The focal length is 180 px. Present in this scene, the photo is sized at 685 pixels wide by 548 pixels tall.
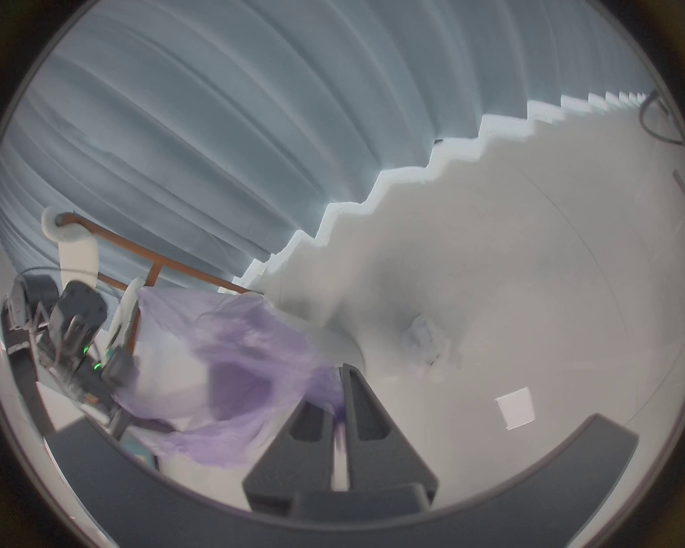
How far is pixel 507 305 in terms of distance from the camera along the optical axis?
0.241 meters

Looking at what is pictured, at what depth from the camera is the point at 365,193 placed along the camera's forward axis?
1.716ft

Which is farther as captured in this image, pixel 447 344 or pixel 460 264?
pixel 460 264

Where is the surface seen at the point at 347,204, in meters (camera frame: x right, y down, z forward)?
(0.018, -0.232, 0.590)

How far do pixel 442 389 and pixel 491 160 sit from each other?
52.1 centimetres

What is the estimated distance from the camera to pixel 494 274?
0.270 m

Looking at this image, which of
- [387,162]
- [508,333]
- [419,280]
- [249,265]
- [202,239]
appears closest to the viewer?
[508,333]

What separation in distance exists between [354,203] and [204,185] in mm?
461

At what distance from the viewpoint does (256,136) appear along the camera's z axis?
36.8 centimetres

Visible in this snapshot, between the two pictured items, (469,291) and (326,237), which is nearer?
(469,291)

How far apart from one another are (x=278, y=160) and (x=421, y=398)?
61.8cm

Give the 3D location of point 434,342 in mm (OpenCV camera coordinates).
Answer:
(124, 90, 221)

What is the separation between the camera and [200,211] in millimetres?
474

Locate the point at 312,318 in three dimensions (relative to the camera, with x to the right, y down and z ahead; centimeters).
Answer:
(-8.0, 11.9, 48.8)

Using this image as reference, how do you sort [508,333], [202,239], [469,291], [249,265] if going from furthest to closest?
[249,265]
[202,239]
[469,291]
[508,333]

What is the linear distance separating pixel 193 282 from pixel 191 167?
2.021 ft

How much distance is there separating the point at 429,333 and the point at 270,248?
619 millimetres

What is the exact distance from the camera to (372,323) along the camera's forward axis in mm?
384

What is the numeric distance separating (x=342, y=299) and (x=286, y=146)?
0.436m

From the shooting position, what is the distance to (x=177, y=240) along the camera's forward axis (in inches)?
21.72

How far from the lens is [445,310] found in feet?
1.005

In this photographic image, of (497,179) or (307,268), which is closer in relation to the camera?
(497,179)

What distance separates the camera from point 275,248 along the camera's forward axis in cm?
68.5
